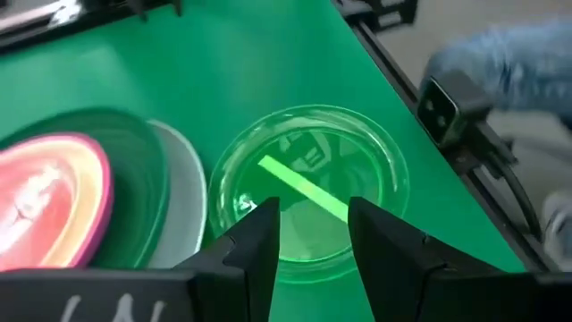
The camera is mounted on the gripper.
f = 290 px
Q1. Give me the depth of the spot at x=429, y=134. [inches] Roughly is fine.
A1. 9

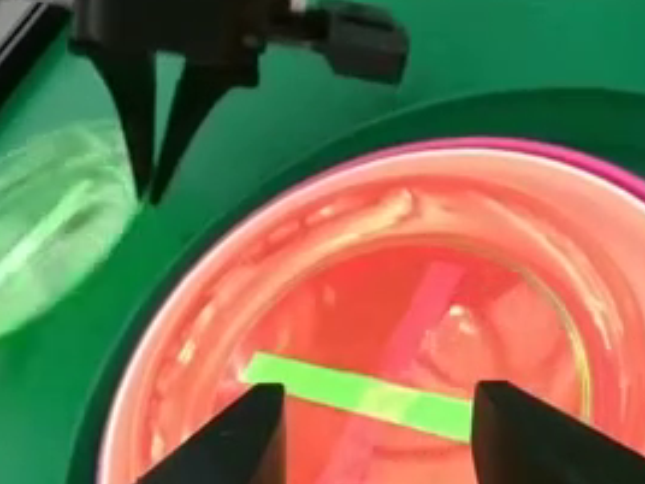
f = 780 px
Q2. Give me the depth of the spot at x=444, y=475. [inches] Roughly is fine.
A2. 8

